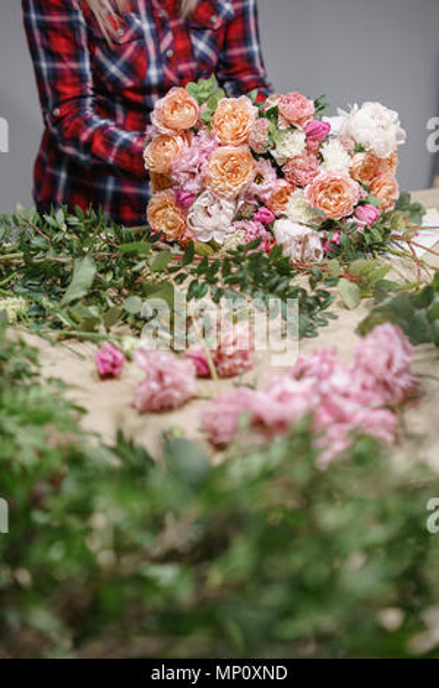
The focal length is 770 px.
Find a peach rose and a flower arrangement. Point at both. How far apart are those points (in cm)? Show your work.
Peach rose: at (334, 195), depth ≈ 110.7 cm
Flower arrangement: at (268, 172), depth ≈ 112.8 cm
Difference in the image plane ≈ 10.0 cm
Depth difference = 112.8 − 110.7 = 2.1 cm
Straight-line distance = √(difference in the image plane² + depth difference²) = √(10.0² + 2.1²) = 10.2 cm
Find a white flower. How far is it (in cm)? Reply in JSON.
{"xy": [373, 128], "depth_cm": 113.2}
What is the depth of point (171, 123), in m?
1.10
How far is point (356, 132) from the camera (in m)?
1.14
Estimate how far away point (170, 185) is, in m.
1.16
